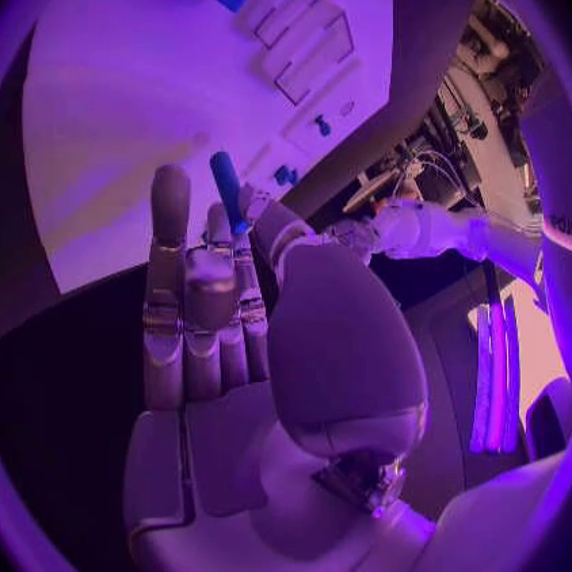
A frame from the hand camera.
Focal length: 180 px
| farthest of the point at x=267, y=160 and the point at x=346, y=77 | point at x=267, y=160 |
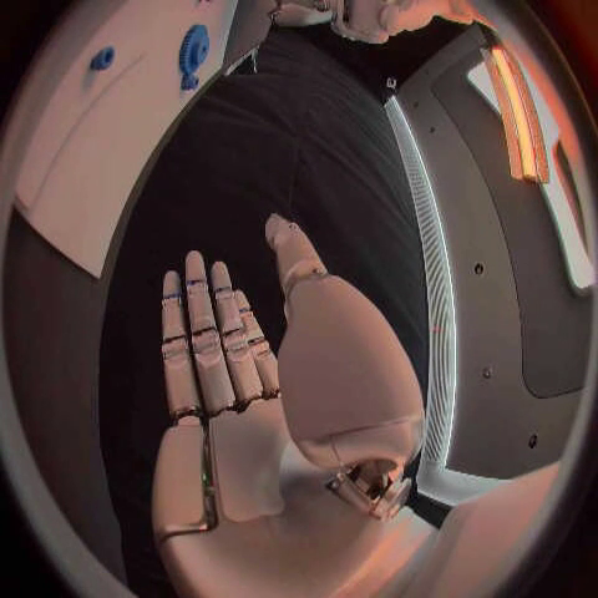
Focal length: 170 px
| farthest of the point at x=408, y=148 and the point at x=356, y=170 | point at x=408, y=148 |
